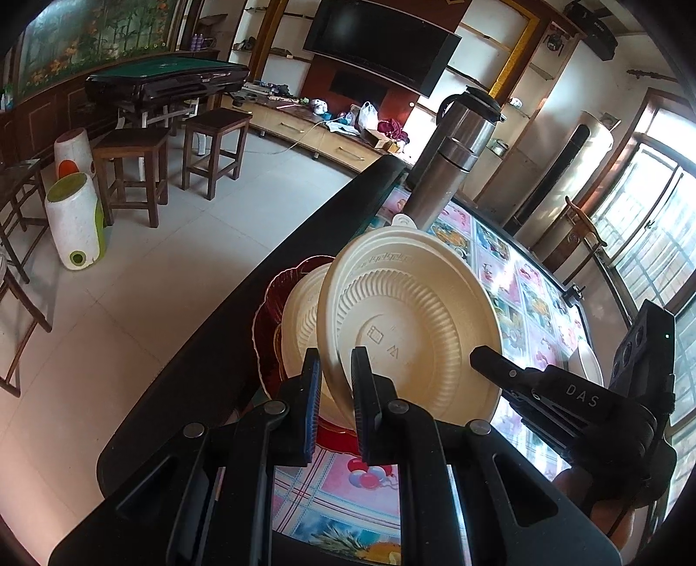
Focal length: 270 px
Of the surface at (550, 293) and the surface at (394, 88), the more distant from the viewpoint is the surface at (394, 88).
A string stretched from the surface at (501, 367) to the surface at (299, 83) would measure 292 centimetres.
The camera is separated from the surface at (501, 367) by 15 centimetres.
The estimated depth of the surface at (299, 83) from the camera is 214 centimetres.
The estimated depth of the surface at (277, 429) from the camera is 7 centimetres.
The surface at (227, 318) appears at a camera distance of 25 centimetres.
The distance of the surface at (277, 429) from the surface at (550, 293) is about 86 centimetres.
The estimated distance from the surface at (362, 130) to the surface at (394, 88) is 53 centimetres.
